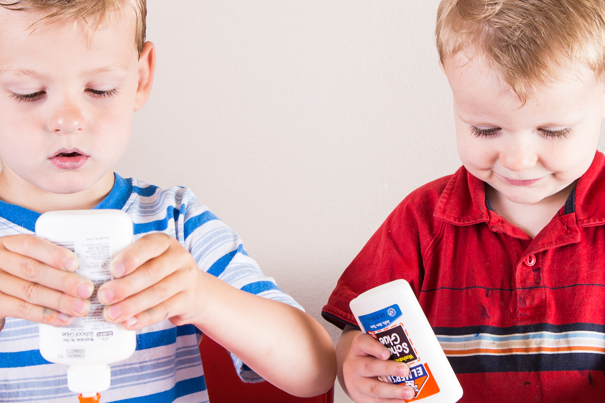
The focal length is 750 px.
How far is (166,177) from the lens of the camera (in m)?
1.22

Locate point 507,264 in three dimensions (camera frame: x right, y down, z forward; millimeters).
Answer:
(252, 77, 920)

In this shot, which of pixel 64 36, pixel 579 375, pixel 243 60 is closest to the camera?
pixel 64 36

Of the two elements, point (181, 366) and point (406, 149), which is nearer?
point (181, 366)

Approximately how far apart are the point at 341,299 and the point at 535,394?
26 cm

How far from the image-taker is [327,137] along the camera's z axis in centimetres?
121

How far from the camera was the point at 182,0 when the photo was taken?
46.0 inches

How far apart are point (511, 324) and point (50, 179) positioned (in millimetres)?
558

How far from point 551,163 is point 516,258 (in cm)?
16

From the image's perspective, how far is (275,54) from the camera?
119 cm

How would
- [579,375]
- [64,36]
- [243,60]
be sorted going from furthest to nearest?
[243,60] → [579,375] → [64,36]

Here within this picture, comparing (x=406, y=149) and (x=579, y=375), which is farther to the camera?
(x=406, y=149)

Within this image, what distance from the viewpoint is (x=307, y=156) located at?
1.21 metres

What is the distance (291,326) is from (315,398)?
23 cm

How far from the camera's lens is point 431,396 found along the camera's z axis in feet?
2.19

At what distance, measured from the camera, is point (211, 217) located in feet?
3.08

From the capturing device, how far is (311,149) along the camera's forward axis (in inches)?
47.6

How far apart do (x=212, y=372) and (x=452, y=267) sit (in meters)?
0.35

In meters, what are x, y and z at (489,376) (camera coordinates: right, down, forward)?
(0.23, 0.21, 0.91)

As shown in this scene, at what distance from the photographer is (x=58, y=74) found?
74 cm

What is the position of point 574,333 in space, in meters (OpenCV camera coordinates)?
(0.32, 0.16, 0.89)

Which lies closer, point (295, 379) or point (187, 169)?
point (295, 379)

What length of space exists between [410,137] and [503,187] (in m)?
0.37
